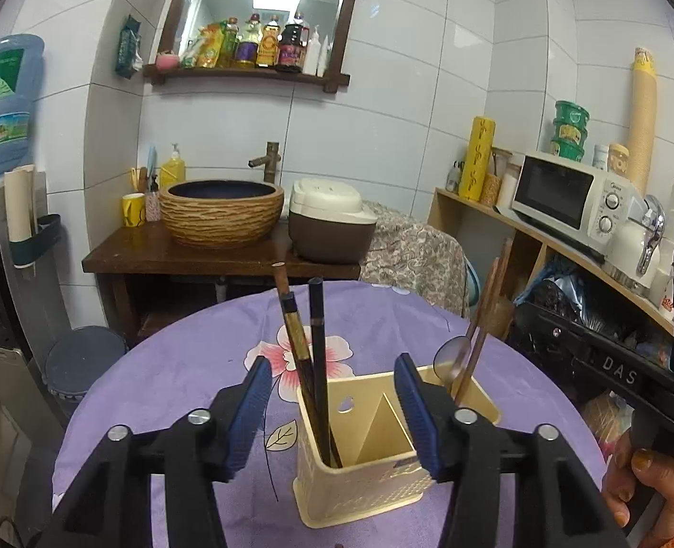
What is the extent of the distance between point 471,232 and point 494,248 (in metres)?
0.18

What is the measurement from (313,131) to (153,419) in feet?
3.48

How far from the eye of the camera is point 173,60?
68.7 centimetres

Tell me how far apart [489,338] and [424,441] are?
0.55m

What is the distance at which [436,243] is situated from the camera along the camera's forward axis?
0.84 metres

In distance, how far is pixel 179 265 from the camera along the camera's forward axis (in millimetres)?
660

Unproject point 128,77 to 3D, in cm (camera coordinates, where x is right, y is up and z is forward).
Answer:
(-64.8, 62.7, 58.1)

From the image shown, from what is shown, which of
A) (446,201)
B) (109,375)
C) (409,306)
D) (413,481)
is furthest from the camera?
(446,201)

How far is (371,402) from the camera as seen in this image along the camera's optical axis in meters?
0.21

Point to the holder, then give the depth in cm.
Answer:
[360, 480], 14.8 cm

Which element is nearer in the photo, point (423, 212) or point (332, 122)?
point (332, 122)

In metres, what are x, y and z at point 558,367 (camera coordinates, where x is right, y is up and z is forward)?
(0.608, -0.248, 0.601)

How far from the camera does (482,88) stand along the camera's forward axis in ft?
3.55

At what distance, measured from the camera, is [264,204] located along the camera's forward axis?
73.5 cm

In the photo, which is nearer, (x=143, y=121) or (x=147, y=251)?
(x=147, y=251)

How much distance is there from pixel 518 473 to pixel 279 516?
0.816ft

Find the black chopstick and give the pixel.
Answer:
(316, 347)

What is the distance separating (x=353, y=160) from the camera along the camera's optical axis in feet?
3.70

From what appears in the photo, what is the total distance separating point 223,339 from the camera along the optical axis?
42.2 cm
